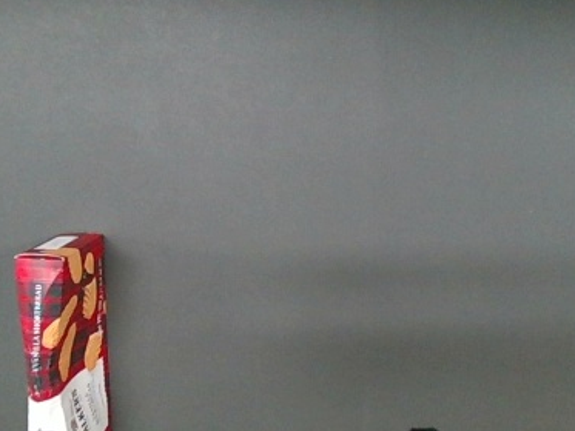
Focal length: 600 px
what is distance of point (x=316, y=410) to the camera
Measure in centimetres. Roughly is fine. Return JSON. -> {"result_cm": 56}
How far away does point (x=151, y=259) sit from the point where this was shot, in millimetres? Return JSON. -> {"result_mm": 539}
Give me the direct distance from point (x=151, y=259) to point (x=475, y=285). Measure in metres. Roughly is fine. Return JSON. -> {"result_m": 0.30}
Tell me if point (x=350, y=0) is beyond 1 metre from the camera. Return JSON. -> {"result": false}
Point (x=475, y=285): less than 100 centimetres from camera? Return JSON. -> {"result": true}
